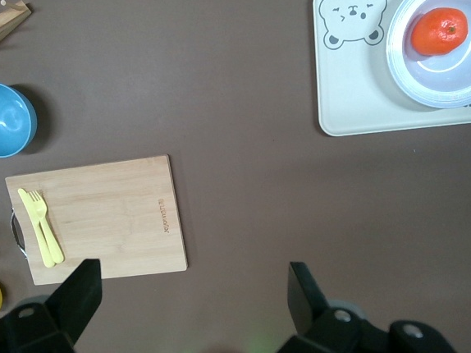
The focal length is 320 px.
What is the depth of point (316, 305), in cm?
11.5
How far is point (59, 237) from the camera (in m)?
0.642
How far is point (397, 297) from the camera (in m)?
0.644
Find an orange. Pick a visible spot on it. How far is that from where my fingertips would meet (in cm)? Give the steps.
Where the fingertips would meet: pixel (195, 279), depth ≈ 16.4 cm
Orange: pixel (439, 32), depth ≈ 50.4 cm
Forward = object depth - fingertip depth = 50.4 - 16.4 = 34.0 cm
Right of the fingertips ≈ 36.9 cm
Down from the fingertips ≈ -26.5 cm
Total distance = √(forward² + right² + down²) = √(34.0² + 36.9² + (-26.5)²) = 56.7 cm
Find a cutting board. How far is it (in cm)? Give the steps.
Location: (112, 213)
Edges: (22, 233), (177, 212)
Size in pixels = √((177 - 22)² + (233 - 212)²) = 156 px
Physical size ≈ 32.4 cm
Distance = focal length · physical size / size in pixels = 320 · 32.4 / 156 = 66.5 cm
